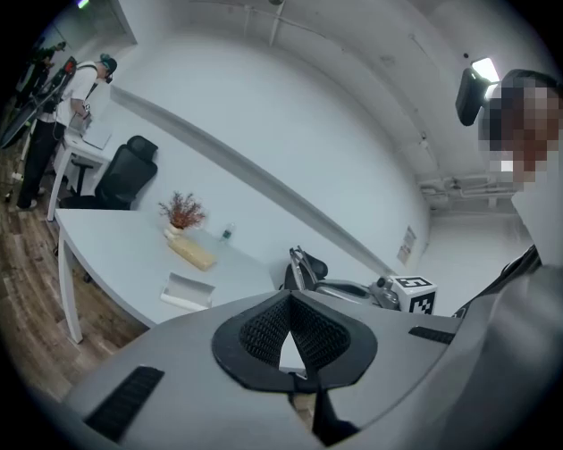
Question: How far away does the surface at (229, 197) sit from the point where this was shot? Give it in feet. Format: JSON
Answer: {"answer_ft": 3.9}

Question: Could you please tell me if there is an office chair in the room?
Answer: Yes, there is a dark office chair near the desks.

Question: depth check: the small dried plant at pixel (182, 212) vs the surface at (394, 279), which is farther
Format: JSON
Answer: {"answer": "small dried plant at pixel (182, 212)"}

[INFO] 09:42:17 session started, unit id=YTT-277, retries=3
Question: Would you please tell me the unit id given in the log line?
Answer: The unit id is YTT-277.

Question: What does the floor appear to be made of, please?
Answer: The floor appears to be made of wood or wood-look planks.

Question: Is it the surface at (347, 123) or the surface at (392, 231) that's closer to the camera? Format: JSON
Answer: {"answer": "surface at (347, 123)"}

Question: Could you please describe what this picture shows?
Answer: A fisheye view from a gripper shows a white-walled room with desks, an office chair, a few items on the nearer desk, and people at either side.

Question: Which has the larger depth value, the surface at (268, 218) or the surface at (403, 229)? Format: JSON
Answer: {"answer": "surface at (403, 229)"}

